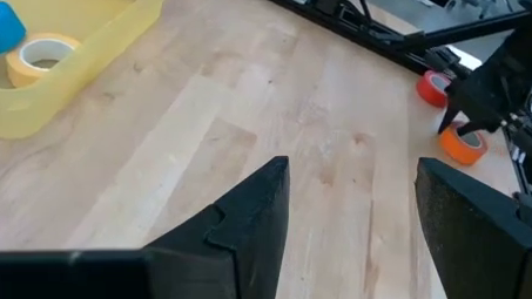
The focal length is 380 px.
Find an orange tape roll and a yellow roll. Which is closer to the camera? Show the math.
Orange tape roll: pixel (465, 149), depth ~ 51.7 cm
Yellow roll: pixel (45, 47), depth ~ 34.8 cm
Comparison: 34.8 < 51.7
Closer: yellow roll
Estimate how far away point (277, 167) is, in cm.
9.7
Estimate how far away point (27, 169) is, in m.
0.29
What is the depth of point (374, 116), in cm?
51.9
